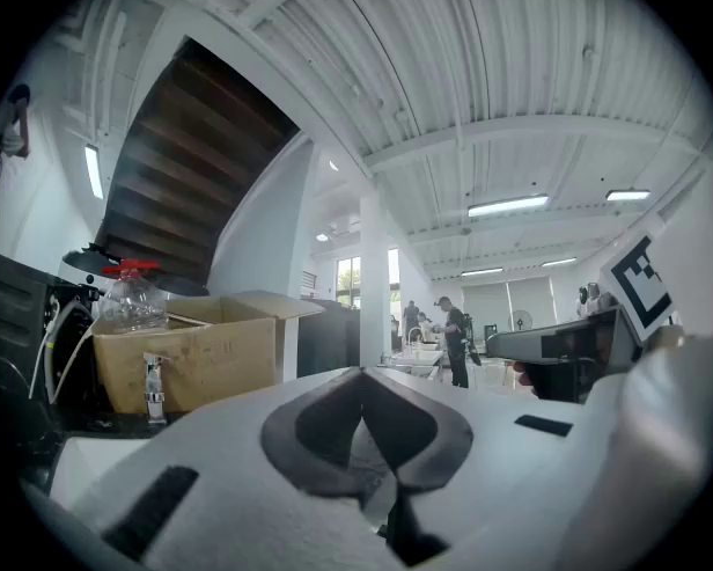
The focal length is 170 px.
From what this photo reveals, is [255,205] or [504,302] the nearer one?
[255,205]

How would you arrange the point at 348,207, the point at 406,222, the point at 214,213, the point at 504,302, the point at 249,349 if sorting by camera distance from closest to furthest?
the point at 249,349, the point at 214,213, the point at 406,222, the point at 348,207, the point at 504,302

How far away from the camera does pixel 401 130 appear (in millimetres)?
1360

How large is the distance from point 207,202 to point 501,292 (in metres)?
7.069

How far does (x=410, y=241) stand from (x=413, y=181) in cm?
139.0

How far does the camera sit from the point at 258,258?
1220 millimetres

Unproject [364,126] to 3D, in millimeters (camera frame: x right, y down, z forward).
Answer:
(68, -1560, 1358)

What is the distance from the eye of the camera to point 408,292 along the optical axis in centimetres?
522.1

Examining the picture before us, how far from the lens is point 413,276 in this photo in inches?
206.14

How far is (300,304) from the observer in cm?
81.2

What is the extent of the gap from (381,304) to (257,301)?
3.483 ft

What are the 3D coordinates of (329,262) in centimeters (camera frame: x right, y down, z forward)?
(-75.8, -64.5, 479.5)

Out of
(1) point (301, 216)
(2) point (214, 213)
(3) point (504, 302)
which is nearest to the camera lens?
(1) point (301, 216)

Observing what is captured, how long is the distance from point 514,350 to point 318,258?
4798 millimetres

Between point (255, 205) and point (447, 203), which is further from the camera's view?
point (447, 203)

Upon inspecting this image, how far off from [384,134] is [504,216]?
252.3 cm

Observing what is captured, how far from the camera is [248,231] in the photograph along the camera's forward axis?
1479 mm

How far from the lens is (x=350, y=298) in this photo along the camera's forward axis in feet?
14.742

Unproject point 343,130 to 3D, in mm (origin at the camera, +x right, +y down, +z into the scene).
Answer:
(-127, -1418, 1277)

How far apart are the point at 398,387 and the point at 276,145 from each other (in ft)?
6.522

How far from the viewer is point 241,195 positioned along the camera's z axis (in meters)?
1.511

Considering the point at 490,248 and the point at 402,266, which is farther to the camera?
the point at 402,266

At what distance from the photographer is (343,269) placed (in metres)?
4.679
